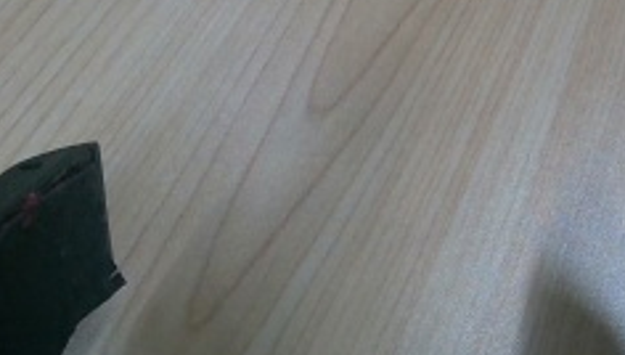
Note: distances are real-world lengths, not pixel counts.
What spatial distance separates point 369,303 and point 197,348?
0.031 metres

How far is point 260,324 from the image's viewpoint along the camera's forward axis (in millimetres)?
104

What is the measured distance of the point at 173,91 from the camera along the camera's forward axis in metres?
0.127

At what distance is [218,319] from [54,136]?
5.4 centimetres

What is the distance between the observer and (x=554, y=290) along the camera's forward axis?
0.105m

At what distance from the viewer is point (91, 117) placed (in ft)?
0.407

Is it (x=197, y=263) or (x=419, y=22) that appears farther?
(x=419, y=22)

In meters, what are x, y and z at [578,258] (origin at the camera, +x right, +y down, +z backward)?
(0.050, 0.015, -0.108)

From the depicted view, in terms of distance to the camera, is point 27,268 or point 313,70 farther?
point 313,70

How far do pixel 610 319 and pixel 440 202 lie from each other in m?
0.036

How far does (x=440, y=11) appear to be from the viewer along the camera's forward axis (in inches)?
5.32

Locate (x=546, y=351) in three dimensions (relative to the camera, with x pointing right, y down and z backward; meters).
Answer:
(0.041, 0.030, -0.100)

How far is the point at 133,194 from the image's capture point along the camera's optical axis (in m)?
0.116

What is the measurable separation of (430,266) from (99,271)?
0.190 feet

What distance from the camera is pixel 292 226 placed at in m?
0.112

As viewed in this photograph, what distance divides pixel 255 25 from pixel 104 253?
69 mm

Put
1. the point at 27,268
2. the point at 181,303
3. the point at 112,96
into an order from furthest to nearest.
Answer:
the point at 112,96 > the point at 181,303 > the point at 27,268

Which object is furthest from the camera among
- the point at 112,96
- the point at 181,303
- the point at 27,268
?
the point at 112,96

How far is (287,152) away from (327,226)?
18mm

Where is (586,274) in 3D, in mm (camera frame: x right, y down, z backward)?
(51, 18, -106)

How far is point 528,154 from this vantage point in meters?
0.117

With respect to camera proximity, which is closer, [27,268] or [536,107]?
[27,268]

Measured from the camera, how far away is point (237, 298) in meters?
0.106
